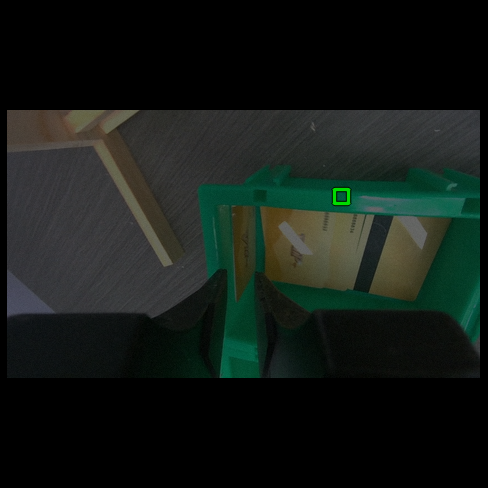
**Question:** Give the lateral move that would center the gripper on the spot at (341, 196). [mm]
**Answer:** Roughly 48 mm right.

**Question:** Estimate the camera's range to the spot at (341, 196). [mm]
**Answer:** I'd say 111 mm.

